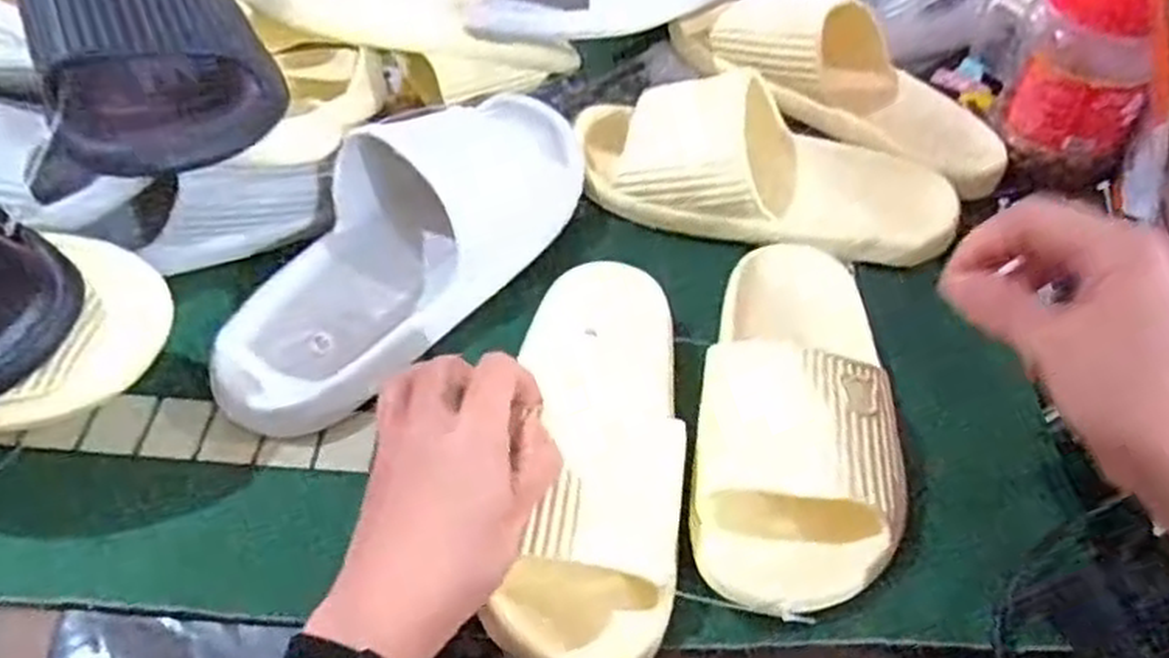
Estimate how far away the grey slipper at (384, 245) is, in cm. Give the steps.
Opposite edges: (217, 405), (563, 116)
Real size across the line of sight ≈ 26.3 cm
Size in pixels = √((563 - 217)² + (405 - 116)²) = 451 px
Focal length ≈ 880 px
Distance from the camera = focal length × real size / size in pixels = 880 × 26.3 / 451 = 51.3 cm
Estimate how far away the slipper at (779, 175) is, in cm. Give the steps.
Opposite edges: (573, 127), (954, 188)
Real size across the line of sight ≈ 25.0 cm
Size in pixels = √((954 - 573)² + (188 - 127)²) = 386 px
Distance from the camera = focal length × real size / size in pixels = 880 × 25.0 / 386 = 57.0 cm
